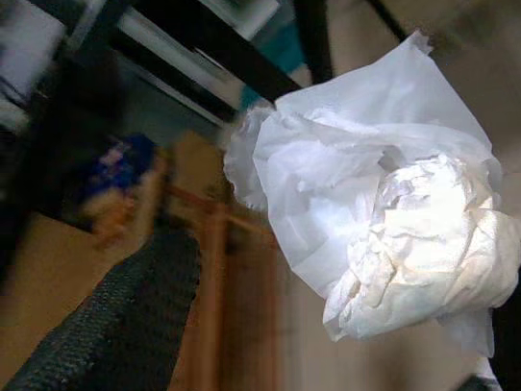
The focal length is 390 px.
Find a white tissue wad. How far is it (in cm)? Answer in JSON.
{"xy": [370, 166], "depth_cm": 8.7}
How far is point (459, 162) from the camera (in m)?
0.083
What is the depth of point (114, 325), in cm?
6.1
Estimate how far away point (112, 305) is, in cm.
6.4
